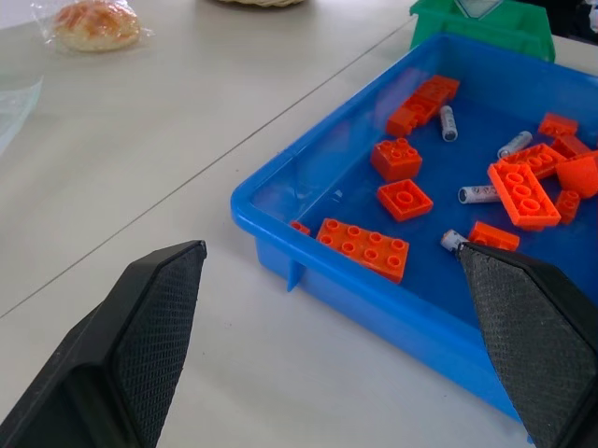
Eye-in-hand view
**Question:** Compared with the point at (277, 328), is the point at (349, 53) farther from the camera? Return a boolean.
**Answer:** true

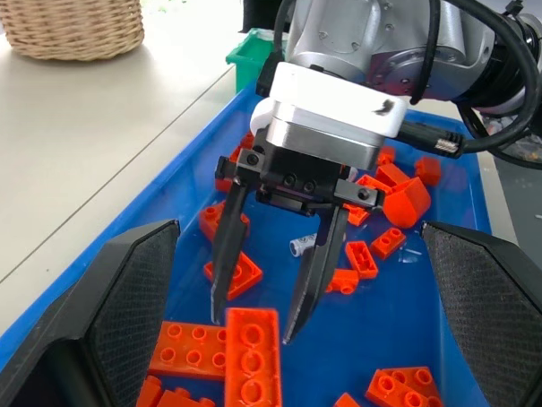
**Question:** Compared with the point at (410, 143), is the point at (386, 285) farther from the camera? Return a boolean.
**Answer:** true

